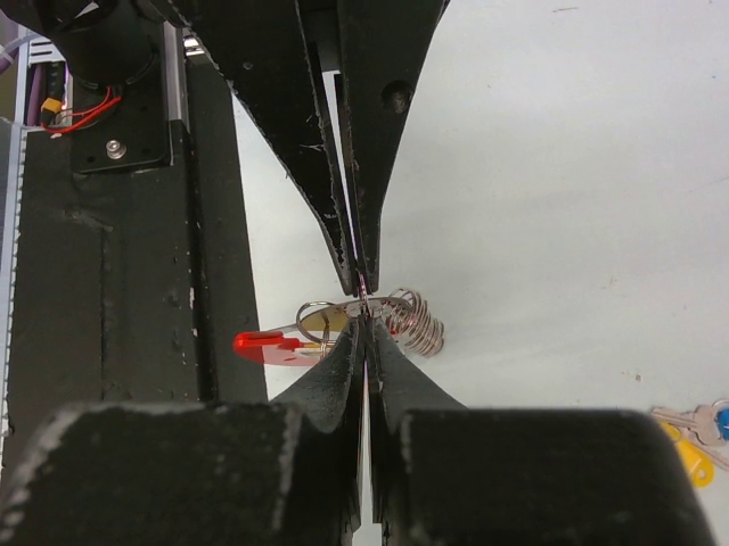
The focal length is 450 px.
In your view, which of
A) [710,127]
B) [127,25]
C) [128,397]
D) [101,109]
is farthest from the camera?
[710,127]

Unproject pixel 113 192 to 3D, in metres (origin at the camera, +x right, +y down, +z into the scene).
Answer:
(-0.192, -0.063, 0.331)

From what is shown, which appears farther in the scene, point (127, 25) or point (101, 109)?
point (101, 109)

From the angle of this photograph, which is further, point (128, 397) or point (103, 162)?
point (103, 162)

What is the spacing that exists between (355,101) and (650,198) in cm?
32.9

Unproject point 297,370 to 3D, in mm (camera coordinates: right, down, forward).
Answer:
(-48, 62, 295)

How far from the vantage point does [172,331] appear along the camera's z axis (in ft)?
0.98

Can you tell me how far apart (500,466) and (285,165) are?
0.10 metres

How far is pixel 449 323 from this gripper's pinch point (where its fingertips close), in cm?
16.8

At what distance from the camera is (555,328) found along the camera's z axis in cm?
30.8

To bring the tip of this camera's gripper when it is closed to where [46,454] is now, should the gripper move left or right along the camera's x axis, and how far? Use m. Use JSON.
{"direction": "left", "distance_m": 0.023}

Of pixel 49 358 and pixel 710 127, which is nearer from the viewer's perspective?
pixel 49 358

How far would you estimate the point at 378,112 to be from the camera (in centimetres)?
10.8

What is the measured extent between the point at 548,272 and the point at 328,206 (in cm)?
23.9

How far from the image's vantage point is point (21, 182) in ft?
1.08

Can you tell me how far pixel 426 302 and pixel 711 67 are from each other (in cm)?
34.3

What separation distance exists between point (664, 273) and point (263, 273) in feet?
0.96

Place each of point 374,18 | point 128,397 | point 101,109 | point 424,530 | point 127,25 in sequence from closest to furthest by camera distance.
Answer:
point 424,530
point 374,18
point 128,397
point 127,25
point 101,109

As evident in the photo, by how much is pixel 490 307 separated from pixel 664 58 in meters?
0.29

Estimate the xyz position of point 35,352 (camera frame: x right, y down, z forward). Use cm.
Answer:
(-21.9, 5.0, 28.9)

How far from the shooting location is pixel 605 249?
1.080 feet

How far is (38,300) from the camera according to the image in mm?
300

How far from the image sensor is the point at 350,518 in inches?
2.97

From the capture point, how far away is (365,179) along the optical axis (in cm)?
12.3

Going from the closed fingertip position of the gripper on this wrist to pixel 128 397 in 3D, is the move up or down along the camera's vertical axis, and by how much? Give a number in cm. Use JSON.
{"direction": "down", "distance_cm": 6.1}

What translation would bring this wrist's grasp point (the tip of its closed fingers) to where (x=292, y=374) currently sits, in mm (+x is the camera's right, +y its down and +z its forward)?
(-50, 48, 145)

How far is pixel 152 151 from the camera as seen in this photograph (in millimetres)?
337
